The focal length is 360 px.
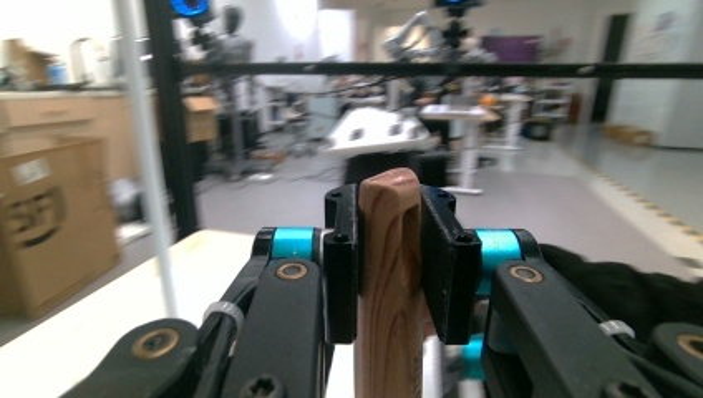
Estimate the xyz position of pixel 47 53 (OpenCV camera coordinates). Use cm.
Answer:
(-226.9, -107.7, 266.2)

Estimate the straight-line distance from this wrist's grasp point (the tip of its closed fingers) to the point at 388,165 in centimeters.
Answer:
7.9

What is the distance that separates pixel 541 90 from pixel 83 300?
19.429 feet

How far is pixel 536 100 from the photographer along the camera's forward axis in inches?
206.09

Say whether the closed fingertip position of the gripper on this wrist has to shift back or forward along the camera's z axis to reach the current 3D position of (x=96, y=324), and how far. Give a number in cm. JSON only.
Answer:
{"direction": "forward", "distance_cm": 35.1}

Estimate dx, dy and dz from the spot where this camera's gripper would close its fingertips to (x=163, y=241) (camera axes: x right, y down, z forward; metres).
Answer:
(-0.226, 0.042, 0.299)

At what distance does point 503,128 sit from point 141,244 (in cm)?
419.6

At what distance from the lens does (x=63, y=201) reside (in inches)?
60.64

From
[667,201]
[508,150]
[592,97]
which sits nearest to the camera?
[667,201]

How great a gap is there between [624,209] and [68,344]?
356.7 cm

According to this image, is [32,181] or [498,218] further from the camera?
[498,218]

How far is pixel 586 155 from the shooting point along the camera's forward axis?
4.658m

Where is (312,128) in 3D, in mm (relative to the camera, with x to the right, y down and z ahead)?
(-574, -1024, 5280)

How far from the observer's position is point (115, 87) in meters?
3.013

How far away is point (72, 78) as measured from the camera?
282.3 centimetres

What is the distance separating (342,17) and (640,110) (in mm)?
4097

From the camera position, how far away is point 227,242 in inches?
28.37

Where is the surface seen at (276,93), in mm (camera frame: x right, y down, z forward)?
(-1028, -1423, 4885)

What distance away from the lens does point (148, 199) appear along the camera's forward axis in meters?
0.393

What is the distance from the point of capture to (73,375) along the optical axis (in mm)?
396

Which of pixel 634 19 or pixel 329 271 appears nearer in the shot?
pixel 329 271

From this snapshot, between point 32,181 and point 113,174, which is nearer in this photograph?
point 32,181

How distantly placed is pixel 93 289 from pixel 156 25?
1246mm

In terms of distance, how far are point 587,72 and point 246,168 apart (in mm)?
3024

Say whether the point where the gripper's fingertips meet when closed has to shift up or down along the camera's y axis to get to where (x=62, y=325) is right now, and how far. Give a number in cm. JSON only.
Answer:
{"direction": "down", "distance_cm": 16.5}

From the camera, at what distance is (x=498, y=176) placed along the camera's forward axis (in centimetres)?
382.4

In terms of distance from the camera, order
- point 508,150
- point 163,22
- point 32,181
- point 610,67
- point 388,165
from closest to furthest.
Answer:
1. point 388,165
2. point 610,67
3. point 163,22
4. point 32,181
5. point 508,150
